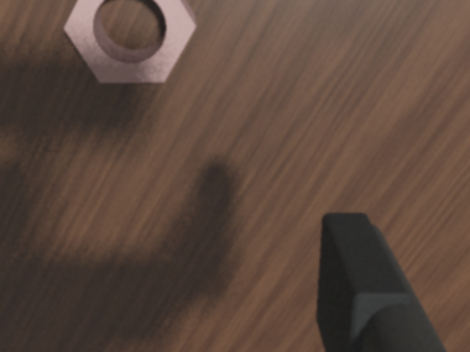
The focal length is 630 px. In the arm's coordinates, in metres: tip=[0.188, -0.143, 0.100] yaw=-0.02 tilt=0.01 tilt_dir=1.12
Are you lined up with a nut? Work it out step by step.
Nut: at (111, 53)
Where the gripper would land: (169, 96)
Error right in the picture ≈ -0.019 m
Error up in the picture ≈ 0.021 m
Picture right, in the arm's axes = (cos(yaw), sin(yaw)) = (cos(-0.02), sin(-0.02)) = (1.000, -0.020)
Picture up, in the arm's axes = (-sin(yaw), cos(yaw)) = (0.020, 1.000)
Move = error right × picture right + error up × picture up = -0.019 × (1.000, -0.020) + 0.021 × (0.020, 1.000) = (-0.019, 0.021) m
Goal = tip + move = (0.188, -0.143) + (-0.019, 0.021) = (0.169, -0.122) m
Distance to move = √((-0.019)² + 0.021²) = 0.028 m
Lined up (within 0.02 m)? 0.028 ≥ 0.02, so no
